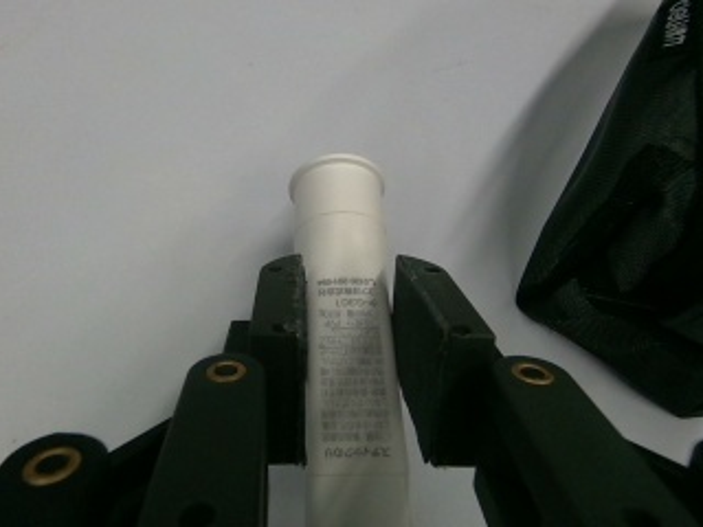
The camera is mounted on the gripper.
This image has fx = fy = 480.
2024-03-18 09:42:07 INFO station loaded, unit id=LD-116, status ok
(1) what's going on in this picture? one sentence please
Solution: a dark gripper has its jaws on either side of a white tube with printed text, on a pale surface with a black fabric item off to the right.
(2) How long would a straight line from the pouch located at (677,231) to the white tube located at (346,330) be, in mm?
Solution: 70 mm
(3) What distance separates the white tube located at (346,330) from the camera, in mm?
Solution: 96 mm
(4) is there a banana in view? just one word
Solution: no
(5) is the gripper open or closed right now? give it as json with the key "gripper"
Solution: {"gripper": "open"}
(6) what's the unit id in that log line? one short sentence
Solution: the unit id is LD-116.
